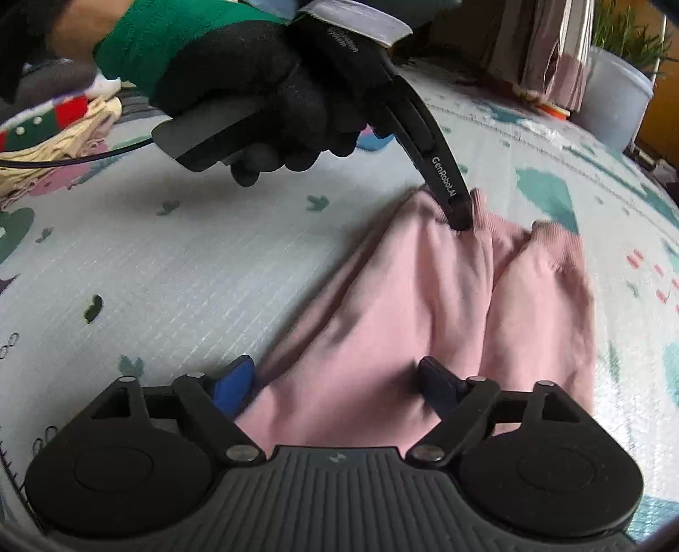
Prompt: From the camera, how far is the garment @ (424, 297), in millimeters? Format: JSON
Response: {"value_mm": 179}

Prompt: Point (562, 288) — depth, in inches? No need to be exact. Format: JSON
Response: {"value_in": 8}

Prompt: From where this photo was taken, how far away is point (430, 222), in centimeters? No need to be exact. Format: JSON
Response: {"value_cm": 22}

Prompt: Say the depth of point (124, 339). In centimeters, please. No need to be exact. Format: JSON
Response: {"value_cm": 17}

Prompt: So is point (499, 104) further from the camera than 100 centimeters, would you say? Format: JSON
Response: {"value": false}

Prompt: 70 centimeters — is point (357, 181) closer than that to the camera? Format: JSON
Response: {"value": true}

